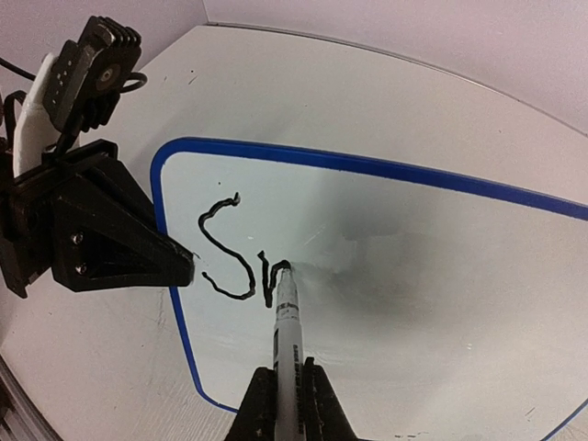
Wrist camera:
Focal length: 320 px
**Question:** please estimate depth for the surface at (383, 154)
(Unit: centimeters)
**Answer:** 36.2 centimeters.

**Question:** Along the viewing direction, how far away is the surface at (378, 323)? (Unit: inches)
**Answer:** 5.6 inches.

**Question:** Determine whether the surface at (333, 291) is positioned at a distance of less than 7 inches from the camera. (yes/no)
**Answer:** Yes.

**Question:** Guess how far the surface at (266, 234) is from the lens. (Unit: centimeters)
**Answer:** 13.6 centimeters.

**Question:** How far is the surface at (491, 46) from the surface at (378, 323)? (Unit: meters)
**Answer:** 0.499 meters.

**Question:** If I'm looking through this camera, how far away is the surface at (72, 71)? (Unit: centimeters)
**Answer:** 10.3 centimeters.

